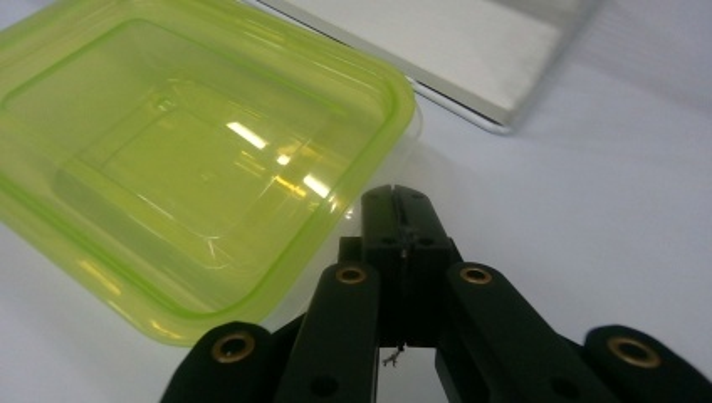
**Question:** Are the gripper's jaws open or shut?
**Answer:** The gripper's jaws look shut.

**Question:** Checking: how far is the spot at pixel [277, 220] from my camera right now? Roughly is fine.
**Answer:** 15cm

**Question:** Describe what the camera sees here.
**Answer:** A black gripper with brass-coloured rings at its joints reaches over a white surface. To its left is a see-through yellow-green plastic container with rounded corners, which looks empty. Part of a white and grey object with a straight edge shows at the top.

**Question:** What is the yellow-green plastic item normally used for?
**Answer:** It is normally used for storing things such as food.

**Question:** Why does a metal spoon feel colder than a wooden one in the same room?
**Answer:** Metal carries heat away from your hand faster than wood does.

